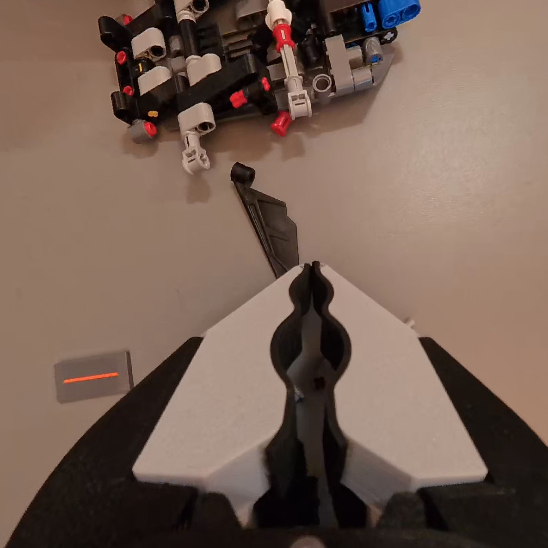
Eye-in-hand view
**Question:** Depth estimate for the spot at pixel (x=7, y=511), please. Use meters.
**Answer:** 0.160

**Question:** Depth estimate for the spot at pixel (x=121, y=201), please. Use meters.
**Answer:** 0.177

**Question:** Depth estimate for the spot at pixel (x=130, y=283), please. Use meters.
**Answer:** 0.169

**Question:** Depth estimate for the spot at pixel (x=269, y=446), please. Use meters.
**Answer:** 0.067

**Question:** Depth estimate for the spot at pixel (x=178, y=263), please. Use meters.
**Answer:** 0.167

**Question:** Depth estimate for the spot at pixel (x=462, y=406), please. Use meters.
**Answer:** 0.071

